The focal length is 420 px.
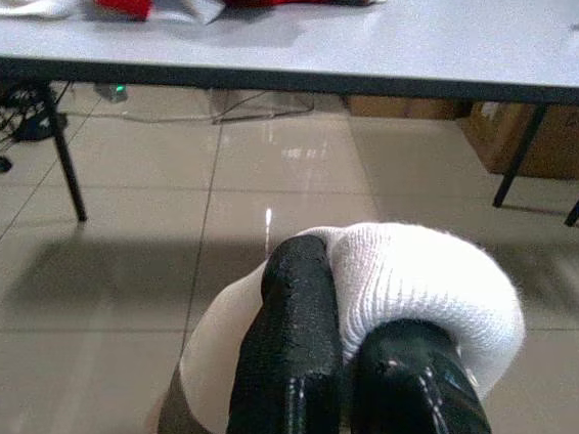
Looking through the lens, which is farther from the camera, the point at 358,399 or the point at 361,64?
the point at 361,64

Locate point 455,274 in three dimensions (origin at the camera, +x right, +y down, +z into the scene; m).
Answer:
(0.027, 0.009, 0.066)

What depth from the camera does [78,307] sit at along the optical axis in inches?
39.19

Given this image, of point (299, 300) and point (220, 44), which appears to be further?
point (220, 44)

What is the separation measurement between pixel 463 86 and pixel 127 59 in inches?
11.06

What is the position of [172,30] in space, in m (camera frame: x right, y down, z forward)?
(-0.110, -0.176, 0.400)

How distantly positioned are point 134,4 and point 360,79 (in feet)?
0.722

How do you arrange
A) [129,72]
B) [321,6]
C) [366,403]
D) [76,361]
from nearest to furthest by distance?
[366,403]
[129,72]
[321,6]
[76,361]

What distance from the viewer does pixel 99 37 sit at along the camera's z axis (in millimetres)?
370

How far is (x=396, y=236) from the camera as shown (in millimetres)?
72

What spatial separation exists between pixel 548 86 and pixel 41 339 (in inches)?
40.86

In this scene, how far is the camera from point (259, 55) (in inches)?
14.37

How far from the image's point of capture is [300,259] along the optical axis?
0.076m

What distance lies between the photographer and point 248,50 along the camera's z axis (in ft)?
1.227

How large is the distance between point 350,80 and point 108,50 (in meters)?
0.199

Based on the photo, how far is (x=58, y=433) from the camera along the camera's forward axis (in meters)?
0.806

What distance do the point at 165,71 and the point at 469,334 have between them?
32.8 cm

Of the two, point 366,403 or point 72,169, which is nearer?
point 366,403

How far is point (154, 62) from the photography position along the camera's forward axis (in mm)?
335

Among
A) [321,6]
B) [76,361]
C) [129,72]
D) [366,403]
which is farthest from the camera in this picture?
[76,361]

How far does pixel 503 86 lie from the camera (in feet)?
1.202

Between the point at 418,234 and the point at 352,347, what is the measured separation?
0.023m

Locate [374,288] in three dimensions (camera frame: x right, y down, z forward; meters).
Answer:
(0.013, 0.011, 0.064)
